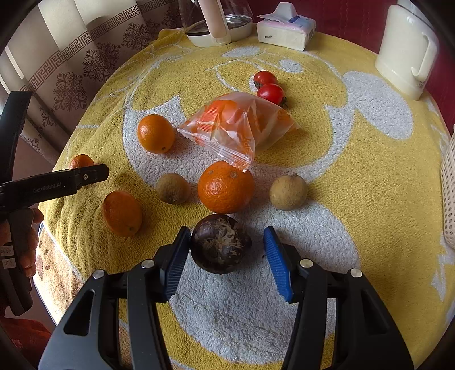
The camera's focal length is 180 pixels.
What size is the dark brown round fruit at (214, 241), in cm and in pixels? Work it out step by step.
True span ≈ 3.8 cm
Edge pixels: (193, 228), (242, 259)
Apparent span = √((242 − 193)² + (259 − 228)²) = 58 px
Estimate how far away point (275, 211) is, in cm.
12.9
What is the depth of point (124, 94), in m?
0.248
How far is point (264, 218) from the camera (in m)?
0.129
